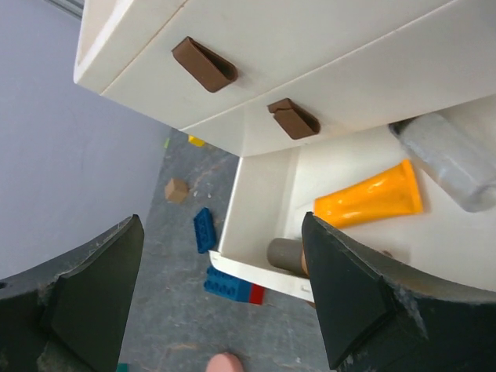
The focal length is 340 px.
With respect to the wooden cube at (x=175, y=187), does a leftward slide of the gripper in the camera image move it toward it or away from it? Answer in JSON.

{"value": "toward it"}

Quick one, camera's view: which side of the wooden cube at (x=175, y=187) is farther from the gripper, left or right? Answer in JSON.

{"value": "left"}

